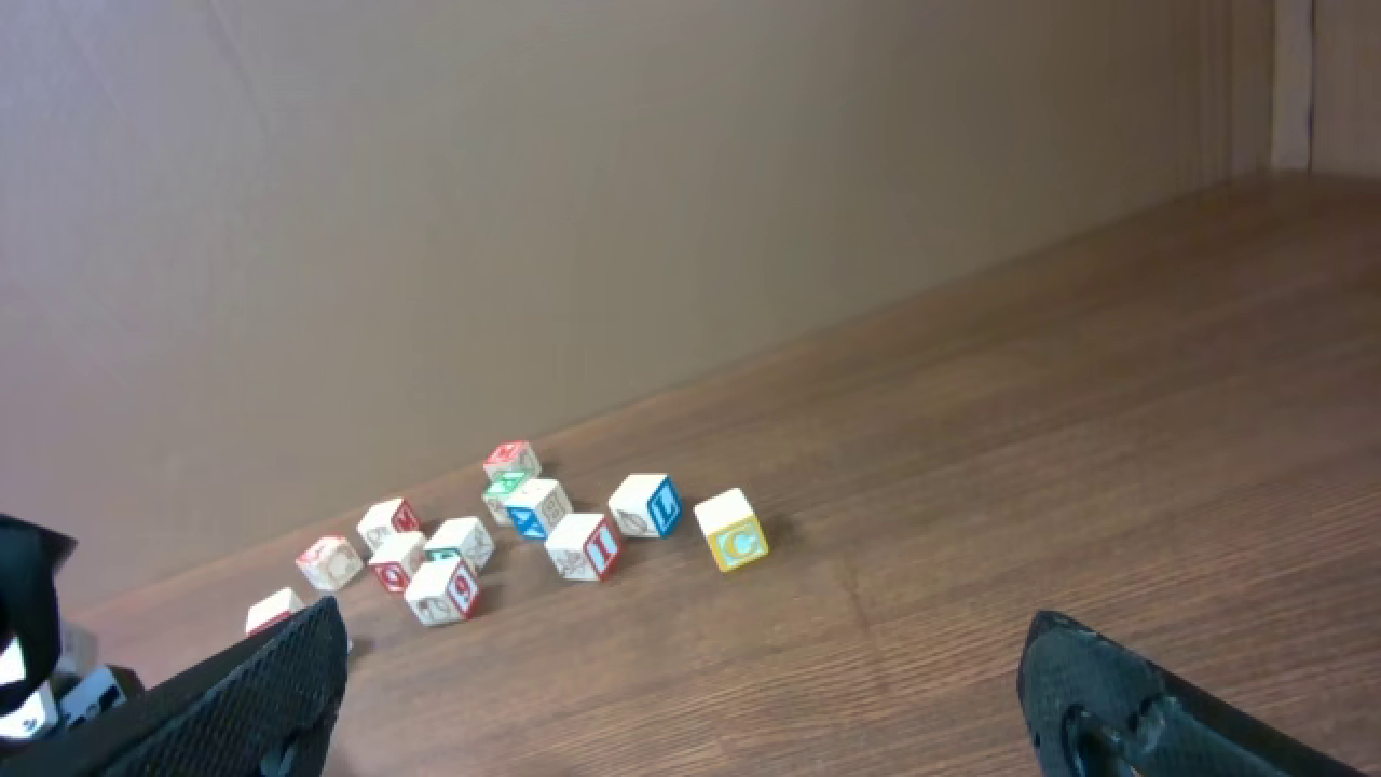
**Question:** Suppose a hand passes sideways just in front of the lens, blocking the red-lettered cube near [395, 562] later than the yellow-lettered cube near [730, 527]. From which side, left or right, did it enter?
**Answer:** right

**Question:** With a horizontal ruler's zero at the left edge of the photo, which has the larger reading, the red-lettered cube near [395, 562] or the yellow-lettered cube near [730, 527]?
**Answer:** the yellow-lettered cube

